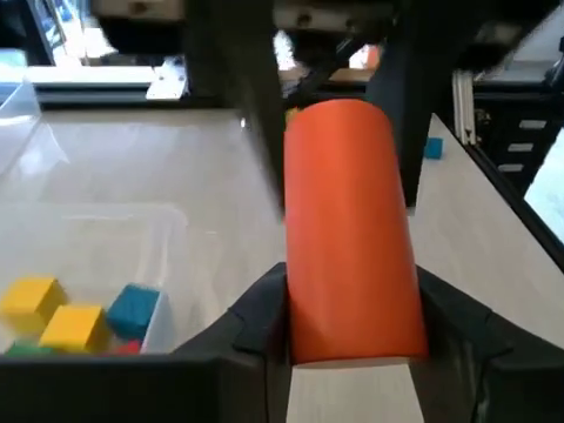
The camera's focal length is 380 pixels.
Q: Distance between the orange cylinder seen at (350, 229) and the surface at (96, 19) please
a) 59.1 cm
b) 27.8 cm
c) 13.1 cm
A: c) 13.1 cm
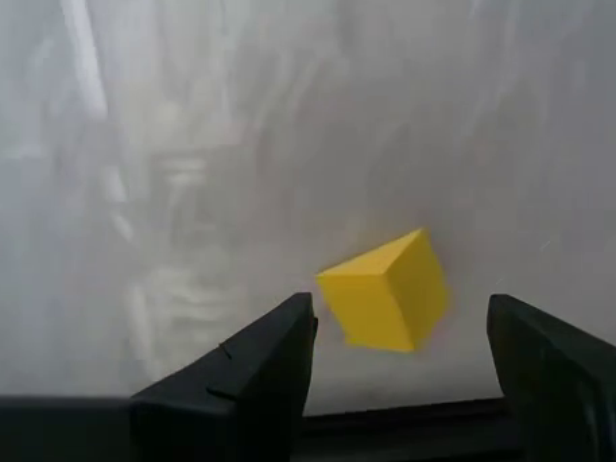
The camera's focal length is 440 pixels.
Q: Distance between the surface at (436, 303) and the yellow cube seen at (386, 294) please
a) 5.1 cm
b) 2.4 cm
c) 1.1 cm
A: b) 2.4 cm
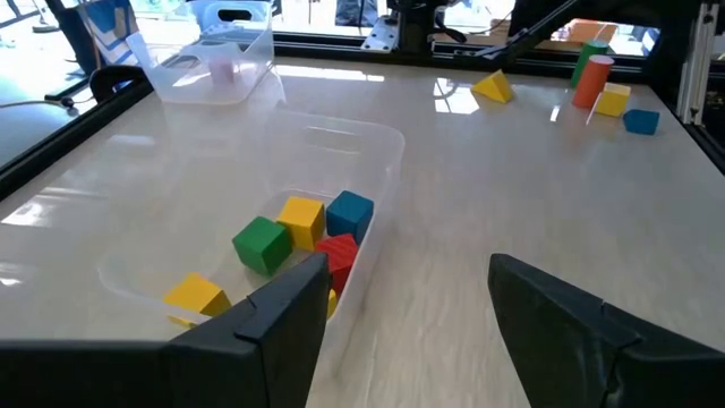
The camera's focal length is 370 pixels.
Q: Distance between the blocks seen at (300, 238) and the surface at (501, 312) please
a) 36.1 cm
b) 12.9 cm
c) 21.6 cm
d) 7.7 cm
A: c) 21.6 cm
